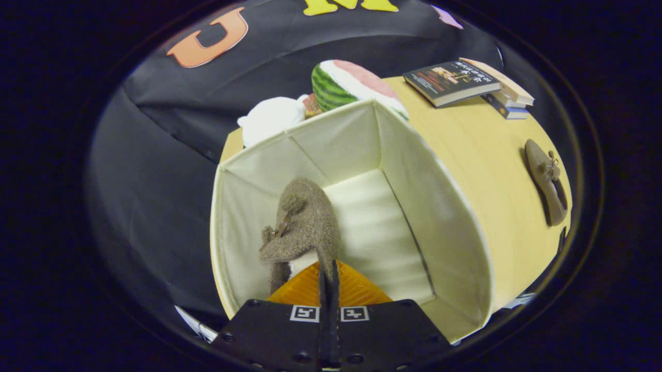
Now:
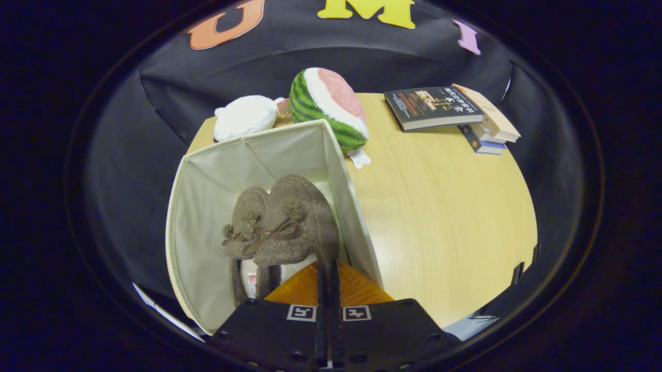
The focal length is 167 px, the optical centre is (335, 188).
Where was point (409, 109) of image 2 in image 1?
[434, 86]
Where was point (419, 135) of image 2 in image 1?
[451, 109]
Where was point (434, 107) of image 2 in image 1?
[456, 81]
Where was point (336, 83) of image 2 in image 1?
[358, 70]
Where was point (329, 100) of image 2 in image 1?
[359, 85]
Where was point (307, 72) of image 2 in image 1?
[324, 65]
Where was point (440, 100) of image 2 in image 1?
[457, 73]
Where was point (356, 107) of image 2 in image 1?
[387, 89]
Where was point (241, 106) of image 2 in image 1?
[265, 110]
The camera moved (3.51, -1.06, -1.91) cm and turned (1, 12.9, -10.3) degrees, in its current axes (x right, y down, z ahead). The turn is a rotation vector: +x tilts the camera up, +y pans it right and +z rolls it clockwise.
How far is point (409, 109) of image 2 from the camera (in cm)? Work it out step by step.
Same point in image 1: (434, 86)
Lens distortion: too large to triangulate
Depth by eye ≈ 36.9 cm
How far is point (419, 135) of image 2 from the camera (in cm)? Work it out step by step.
Same point in image 1: (451, 109)
Lens distortion: too large to triangulate
Depth by eye ≈ 38.3 cm
